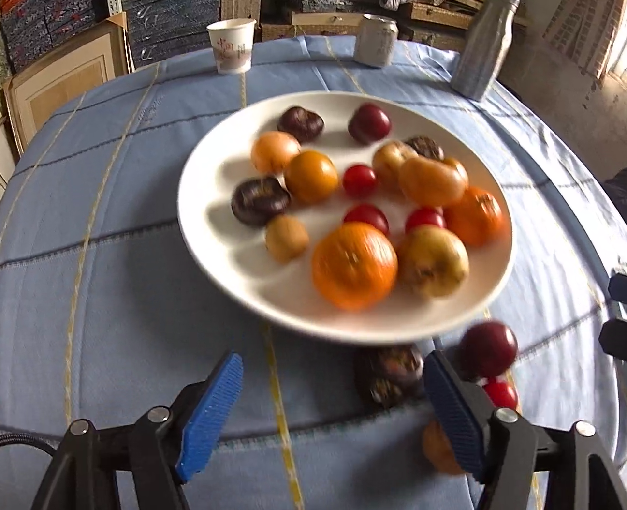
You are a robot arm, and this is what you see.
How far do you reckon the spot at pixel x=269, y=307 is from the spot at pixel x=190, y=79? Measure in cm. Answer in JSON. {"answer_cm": 41.7}
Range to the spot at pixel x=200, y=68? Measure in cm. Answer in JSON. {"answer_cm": 40.3}
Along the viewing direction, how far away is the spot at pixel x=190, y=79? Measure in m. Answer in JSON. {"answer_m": 0.381}
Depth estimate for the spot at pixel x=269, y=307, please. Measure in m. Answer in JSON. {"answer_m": 0.157}
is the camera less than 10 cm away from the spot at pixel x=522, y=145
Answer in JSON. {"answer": false}
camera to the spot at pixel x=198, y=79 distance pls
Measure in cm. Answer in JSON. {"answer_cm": 37.9}
